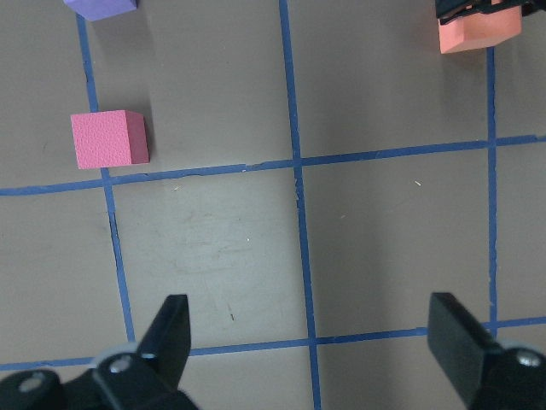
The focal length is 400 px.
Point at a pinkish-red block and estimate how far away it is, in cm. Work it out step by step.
Position in the image: (108, 137)
Opposite edges: (74, 142), (145, 135)
Apparent span = √((145 − 74)² + (142 − 135)²) = 71 px
Physical span ≈ 7.8 cm
Distance = focal length × physical span ÷ apparent span = 400 × 7.8 ÷ 71 = 43.9 cm
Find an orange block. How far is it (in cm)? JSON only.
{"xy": [479, 30], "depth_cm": 41.1}
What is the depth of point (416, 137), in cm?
48.8
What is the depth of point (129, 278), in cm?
52.1
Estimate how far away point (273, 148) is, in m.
0.49
